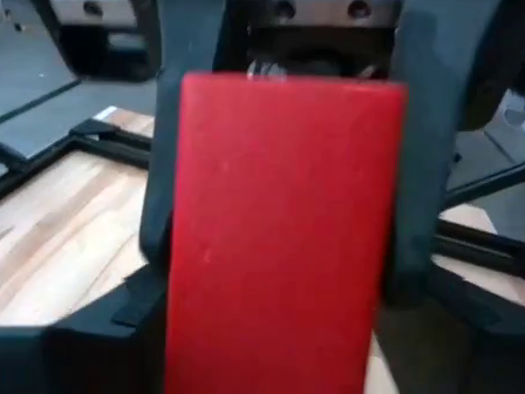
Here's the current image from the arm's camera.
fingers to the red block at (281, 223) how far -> ~44mm.
